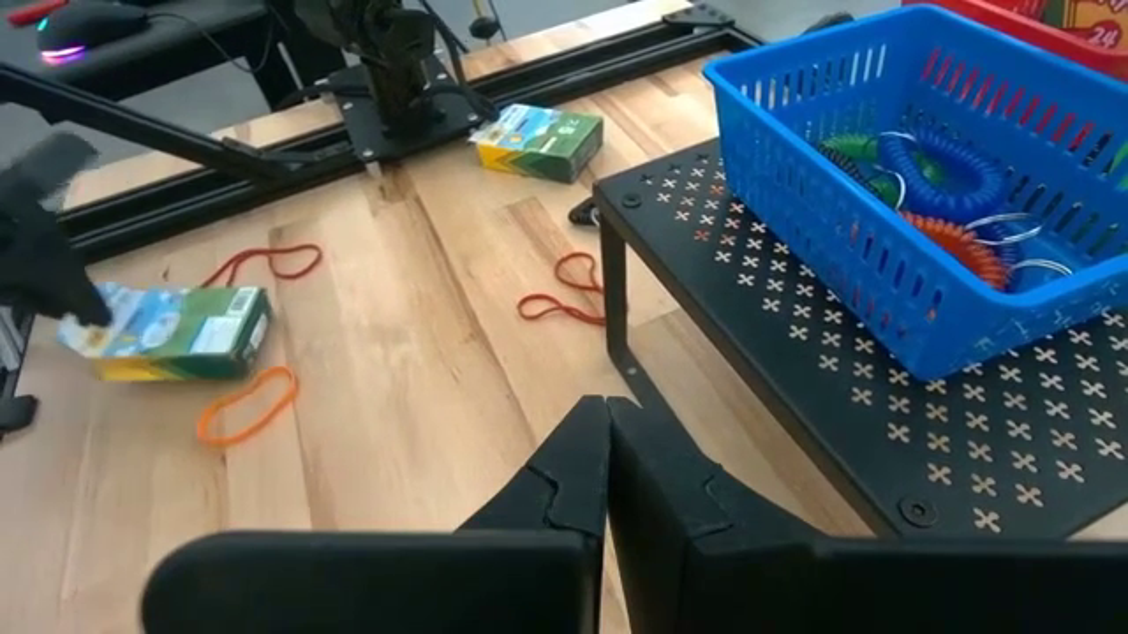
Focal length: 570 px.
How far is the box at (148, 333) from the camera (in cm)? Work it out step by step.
Actual size ≈ 13.7 cm
Edges: (59, 331), (263, 336)
Apparent size = √((263 − 59)² + (336 − 331)²) = 204 px
Distance from the camera = focal length × actual size / apparent size = 570 × 13.7 / 204 = 38.3 cm
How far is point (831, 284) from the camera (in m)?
0.215
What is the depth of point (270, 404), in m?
0.388
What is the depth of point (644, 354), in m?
0.381
